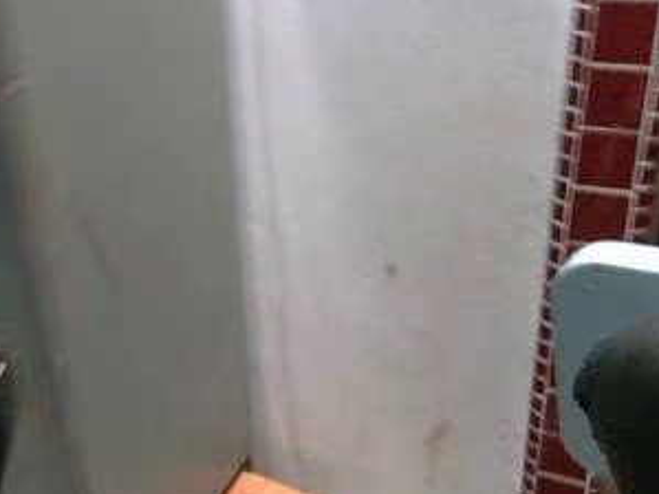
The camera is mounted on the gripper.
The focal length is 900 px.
Out of the spot at pixel (x=521, y=303) and the spot at pixel (x=351, y=444), which one is the farther away?
=> The spot at pixel (x=351, y=444).
Not the pixel distance, the real one: how far is the spot at pixel (x=644, y=479) from the spot at pixel (x=391, y=448) in millimetres?
=> 918mm.
The spot at pixel (x=373, y=371) and the spot at pixel (x=644, y=479): which one is nearer to the camera?
=> The spot at pixel (x=644, y=479).
